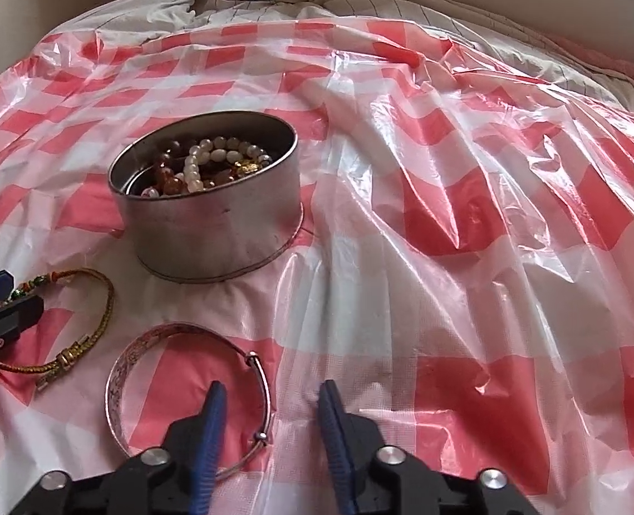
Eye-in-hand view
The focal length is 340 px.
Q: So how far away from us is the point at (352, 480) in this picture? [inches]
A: 2.6 inches.
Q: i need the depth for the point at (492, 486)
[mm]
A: 60 millimeters.
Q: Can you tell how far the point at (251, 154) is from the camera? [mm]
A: 181 millimeters.
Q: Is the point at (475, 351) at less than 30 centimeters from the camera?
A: Yep.
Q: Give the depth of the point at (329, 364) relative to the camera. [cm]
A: 11.9 centimeters.
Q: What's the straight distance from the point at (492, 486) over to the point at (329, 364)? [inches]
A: 2.8 inches.
